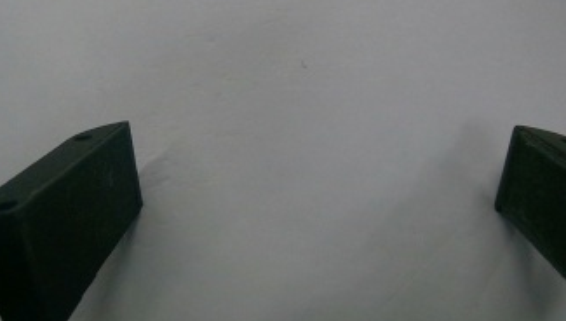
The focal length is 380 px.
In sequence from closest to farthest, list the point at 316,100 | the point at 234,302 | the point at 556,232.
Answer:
the point at 556,232, the point at 234,302, the point at 316,100

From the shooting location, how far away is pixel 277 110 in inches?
4.28

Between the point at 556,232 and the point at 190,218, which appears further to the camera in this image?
the point at 190,218

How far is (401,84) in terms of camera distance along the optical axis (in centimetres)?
11.2

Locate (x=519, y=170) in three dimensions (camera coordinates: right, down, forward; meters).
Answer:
(0.050, 0.002, 0.078)

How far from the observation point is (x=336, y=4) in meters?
0.123

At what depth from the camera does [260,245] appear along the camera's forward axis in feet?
0.310

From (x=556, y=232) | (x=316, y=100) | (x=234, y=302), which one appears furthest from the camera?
(x=316, y=100)

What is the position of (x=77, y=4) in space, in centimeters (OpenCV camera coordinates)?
(-6.7, -5.1, 12.4)

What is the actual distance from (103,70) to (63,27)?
0.90 inches

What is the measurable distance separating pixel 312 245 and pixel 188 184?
0.118 feet

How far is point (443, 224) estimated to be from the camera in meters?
0.096

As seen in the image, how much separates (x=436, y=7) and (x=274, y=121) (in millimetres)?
68

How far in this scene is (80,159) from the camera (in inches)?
2.73

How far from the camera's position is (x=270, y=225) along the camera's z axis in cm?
9.6

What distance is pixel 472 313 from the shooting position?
8.8cm

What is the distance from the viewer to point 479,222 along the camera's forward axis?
96 millimetres

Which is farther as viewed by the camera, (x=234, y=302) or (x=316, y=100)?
(x=316, y=100)

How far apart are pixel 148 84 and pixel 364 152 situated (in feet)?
0.217

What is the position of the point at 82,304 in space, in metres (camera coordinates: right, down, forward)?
(-0.047, 0.033, 0.090)

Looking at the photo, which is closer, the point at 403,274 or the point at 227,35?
the point at 403,274

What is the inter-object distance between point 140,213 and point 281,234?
1.43 inches

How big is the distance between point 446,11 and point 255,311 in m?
0.109
